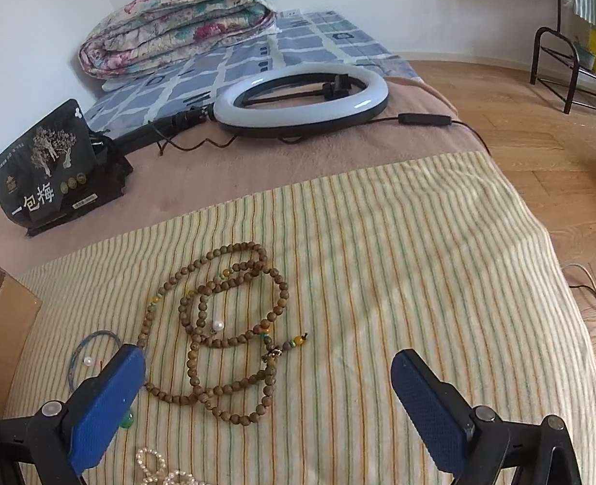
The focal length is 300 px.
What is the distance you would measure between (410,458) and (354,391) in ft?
0.188

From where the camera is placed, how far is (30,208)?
0.320 m

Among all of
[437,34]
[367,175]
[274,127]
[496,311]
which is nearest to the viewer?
[496,311]

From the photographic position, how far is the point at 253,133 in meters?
0.337

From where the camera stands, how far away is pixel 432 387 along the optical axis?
0.253 feet

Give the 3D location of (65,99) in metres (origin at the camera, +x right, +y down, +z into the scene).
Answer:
(-0.795, -0.530, 0.722)

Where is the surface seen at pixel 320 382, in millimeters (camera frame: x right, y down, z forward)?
(15, 86, 171)

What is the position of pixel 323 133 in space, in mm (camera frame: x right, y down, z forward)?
(31, -127, 333)

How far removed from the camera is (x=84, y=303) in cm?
24.0

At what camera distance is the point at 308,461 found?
0.464 ft

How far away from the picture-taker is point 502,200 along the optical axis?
9.12 inches

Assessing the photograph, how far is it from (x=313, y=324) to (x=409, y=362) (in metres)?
0.110

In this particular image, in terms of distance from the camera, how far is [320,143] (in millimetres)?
329

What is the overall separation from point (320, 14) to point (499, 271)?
4.359 ft

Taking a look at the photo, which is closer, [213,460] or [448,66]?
[213,460]

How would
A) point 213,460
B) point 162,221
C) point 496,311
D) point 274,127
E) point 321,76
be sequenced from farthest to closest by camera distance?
point 321,76 → point 274,127 → point 162,221 → point 496,311 → point 213,460

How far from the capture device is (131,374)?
0.278 ft

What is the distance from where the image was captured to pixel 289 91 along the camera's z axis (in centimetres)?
43.3

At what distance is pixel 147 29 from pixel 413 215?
105.7 centimetres

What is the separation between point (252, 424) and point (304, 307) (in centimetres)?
8.7

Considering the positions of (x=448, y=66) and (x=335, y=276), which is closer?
(x=335, y=276)

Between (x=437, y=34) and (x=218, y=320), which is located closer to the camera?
(x=218, y=320)

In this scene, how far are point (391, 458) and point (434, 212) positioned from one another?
189 millimetres
